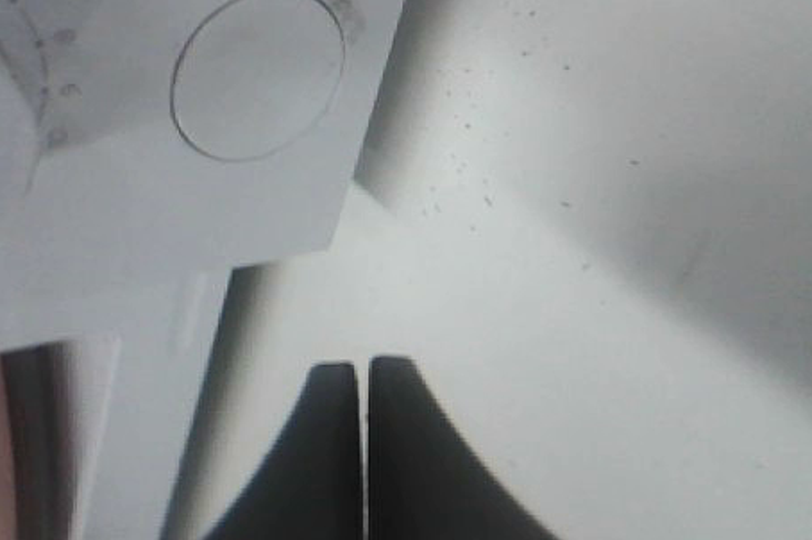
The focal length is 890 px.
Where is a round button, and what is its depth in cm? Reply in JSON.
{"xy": [262, 65], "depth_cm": 16.1}
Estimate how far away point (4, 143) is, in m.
0.12
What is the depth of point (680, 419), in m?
0.15
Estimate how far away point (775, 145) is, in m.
0.13
